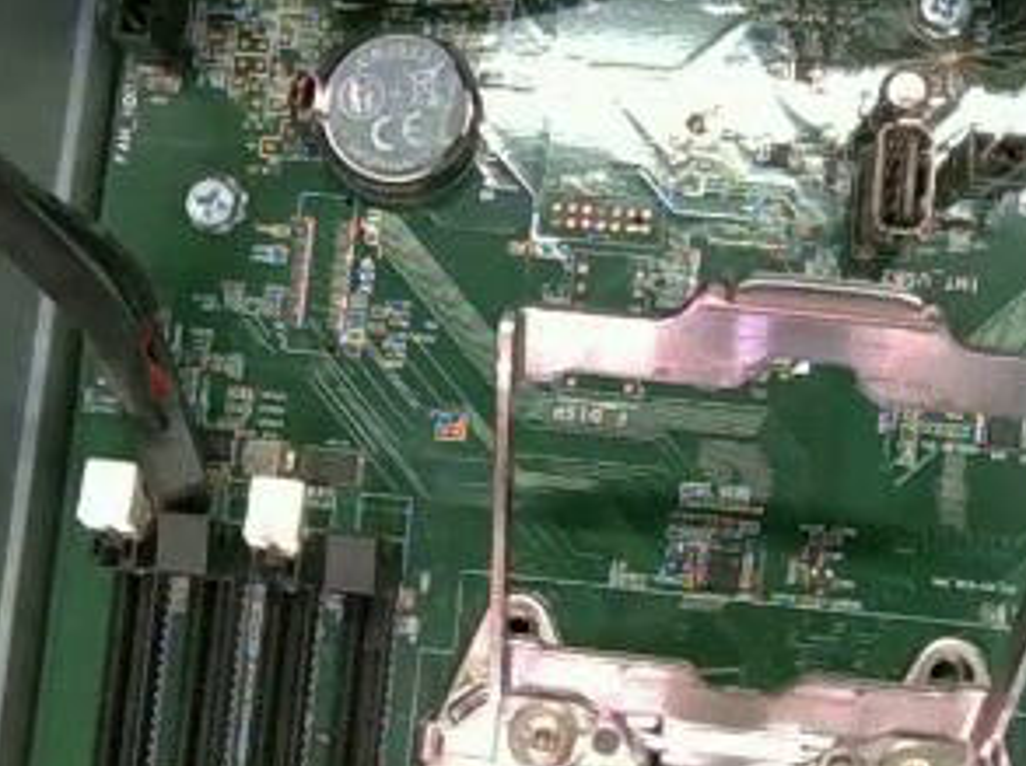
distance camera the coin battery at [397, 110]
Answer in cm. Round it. 18 cm.
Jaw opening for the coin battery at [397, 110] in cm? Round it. 2 cm.
